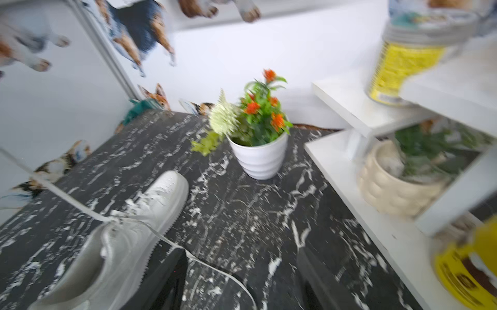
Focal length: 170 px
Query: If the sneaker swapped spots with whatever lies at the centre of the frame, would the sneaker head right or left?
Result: Right.
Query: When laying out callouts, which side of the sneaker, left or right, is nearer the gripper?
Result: Right.
